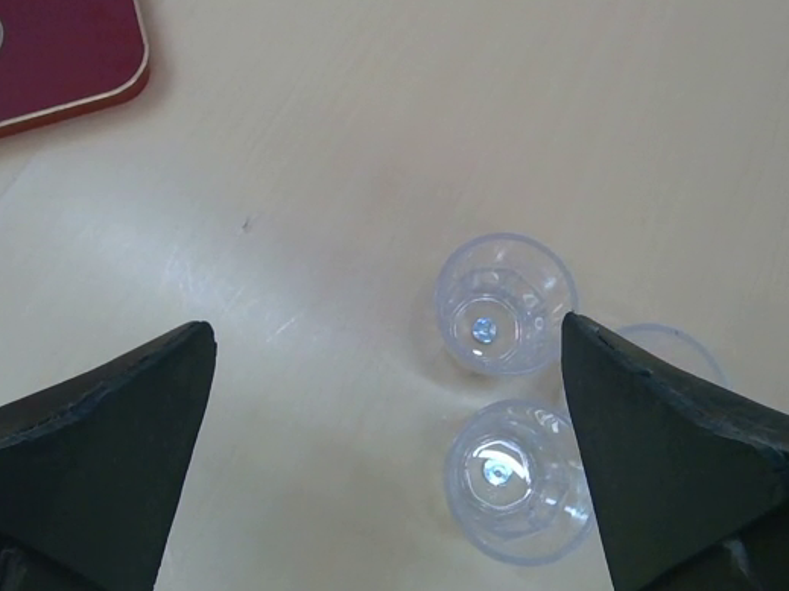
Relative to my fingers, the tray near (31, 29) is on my left.
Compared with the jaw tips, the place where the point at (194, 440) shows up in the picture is lower.
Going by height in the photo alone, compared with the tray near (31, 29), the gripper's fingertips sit lower.
